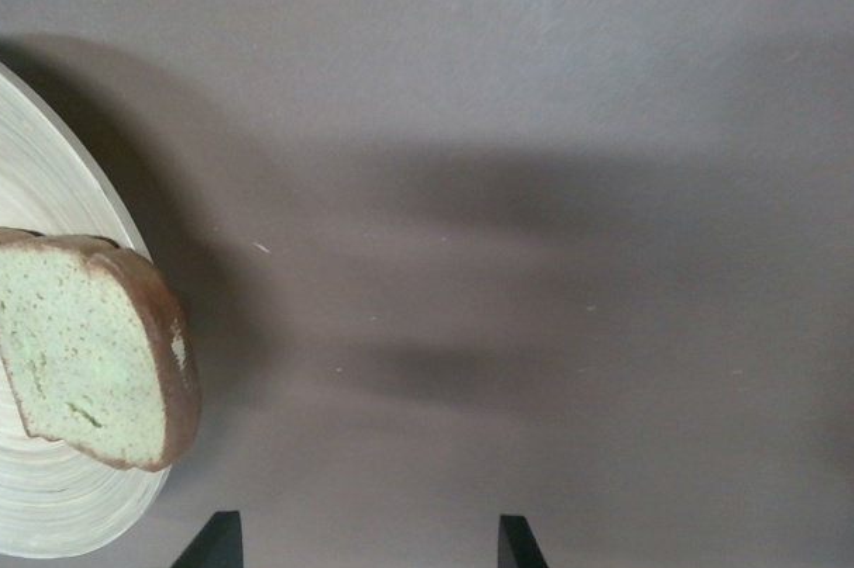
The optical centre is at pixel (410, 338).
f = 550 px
- How far and in which direction is the bread from the gripper's fingertips? Give it as x, y, z in inches using camera axes x forward, y left, z up.
= (4.2, 6.0, 2.7)
